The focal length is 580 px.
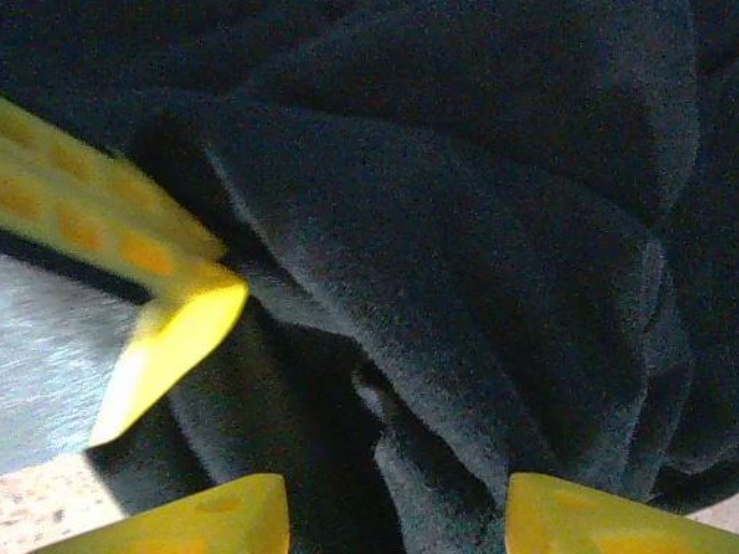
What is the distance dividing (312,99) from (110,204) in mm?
53

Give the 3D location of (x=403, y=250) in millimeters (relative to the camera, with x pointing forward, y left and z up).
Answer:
(104, -6, 5)

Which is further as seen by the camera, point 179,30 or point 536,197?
point 179,30

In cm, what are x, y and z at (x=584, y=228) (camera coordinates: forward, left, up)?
(11.8, -4.4, 1.0)

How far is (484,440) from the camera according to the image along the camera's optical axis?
3.73 inches

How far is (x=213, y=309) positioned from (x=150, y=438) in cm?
4.5

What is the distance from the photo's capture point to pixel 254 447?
0.12 metres

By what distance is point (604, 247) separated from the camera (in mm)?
116

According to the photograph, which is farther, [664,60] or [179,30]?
[179,30]

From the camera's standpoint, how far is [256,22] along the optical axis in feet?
0.72

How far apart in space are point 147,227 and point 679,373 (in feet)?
0.43

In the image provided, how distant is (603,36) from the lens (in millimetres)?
123

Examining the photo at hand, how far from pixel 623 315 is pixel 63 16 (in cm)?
23.6

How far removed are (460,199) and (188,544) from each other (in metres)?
0.08

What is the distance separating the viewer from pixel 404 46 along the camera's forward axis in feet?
0.42

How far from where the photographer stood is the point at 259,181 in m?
0.11

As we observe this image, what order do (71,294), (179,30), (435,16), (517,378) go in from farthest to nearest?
(179,30) → (435,16) → (517,378) → (71,294)

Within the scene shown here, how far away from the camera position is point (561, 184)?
122 mm

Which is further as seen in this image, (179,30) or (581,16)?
(179,30)

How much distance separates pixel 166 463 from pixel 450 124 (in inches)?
4.00

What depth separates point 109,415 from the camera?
0.10 meters

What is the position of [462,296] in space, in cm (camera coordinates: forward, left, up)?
(10.7, -1.7, -0.4)

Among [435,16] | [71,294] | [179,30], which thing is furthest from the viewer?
[179,30]
